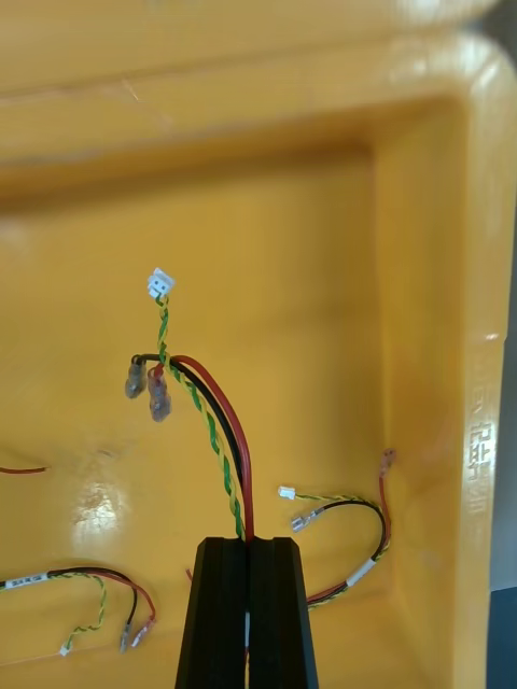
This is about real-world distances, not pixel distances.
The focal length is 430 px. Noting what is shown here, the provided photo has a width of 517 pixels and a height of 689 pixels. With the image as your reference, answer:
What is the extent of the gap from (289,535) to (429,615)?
0.086 meters

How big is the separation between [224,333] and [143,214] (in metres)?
0.064

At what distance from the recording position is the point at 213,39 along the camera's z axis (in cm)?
10.7

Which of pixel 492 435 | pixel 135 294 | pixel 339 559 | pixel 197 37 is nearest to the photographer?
pixel 197 37

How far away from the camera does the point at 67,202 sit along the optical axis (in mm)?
176

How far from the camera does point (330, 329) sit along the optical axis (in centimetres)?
20.7

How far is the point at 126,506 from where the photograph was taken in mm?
230

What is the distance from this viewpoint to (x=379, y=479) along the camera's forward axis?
243mm

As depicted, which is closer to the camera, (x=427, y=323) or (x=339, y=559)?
(x=427, y=323)

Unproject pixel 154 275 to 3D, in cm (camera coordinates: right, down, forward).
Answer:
(-4.2, -3.0, 18.7)

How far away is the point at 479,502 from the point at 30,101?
8.33 inches

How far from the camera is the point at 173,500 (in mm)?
232

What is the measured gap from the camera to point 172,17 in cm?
10.5

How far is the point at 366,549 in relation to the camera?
259 mm

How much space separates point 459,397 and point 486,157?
0.085 meters

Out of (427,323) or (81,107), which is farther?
(427,323)

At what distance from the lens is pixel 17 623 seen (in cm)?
25.1

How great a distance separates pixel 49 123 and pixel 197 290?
0.095 metres

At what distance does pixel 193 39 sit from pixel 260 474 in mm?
195

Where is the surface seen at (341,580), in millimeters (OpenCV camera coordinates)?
(58, 149, 265)

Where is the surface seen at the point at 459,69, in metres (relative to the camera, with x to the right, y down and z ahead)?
(0.058, -0.076, 0.116)

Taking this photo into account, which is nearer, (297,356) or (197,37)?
(197,37)

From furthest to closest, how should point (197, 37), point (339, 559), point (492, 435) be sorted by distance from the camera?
point (339, 559) → point (492, 435) → point (197, 37)
